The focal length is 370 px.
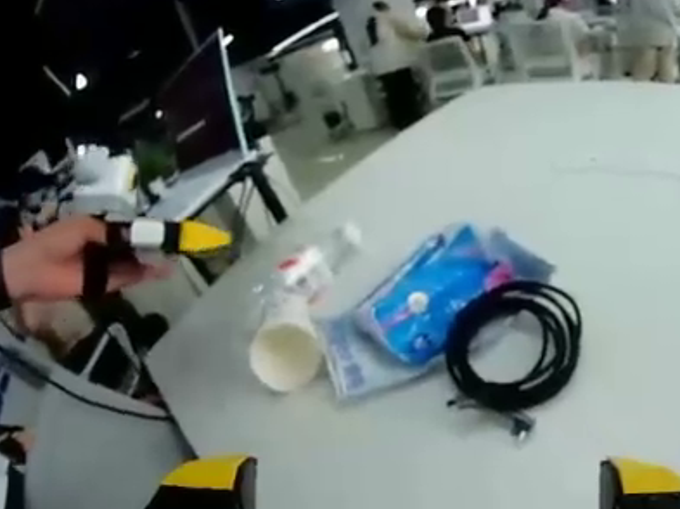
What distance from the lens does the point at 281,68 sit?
171.74 inches

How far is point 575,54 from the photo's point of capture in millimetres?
1963

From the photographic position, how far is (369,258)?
45.8 centimetres

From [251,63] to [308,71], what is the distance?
0.799 m

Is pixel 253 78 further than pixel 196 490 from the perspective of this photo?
Yes

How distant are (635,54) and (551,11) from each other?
2.372ft

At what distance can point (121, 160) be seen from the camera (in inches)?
12.91

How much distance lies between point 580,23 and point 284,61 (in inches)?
139.57

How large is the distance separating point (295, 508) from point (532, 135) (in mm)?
660

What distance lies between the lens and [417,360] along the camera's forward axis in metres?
0.276

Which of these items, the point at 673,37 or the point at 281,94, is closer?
the point at 673,37

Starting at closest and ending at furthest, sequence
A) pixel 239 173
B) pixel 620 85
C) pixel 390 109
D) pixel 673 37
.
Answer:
pixel 239 173 < pixel 620 85 < pixel 673 37 < pixel 390 109

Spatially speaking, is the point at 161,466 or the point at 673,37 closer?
the point at 161,466

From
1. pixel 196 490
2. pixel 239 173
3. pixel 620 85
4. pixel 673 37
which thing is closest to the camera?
pixel 196 490

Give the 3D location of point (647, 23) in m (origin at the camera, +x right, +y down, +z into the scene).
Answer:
(2.036, -1.795, 1.531)

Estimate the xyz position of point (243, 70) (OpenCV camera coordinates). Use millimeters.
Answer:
(-1393, -2435, 4344)

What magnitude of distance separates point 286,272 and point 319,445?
0.201m

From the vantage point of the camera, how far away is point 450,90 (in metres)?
2.762

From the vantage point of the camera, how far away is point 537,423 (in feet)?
0.641

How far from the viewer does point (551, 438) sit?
0.596 ft

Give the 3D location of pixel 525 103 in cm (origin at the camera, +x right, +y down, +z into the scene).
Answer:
(43.5, -39.0, 77.0)

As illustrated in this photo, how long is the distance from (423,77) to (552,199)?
113.53 inches

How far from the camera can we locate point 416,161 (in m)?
0.676
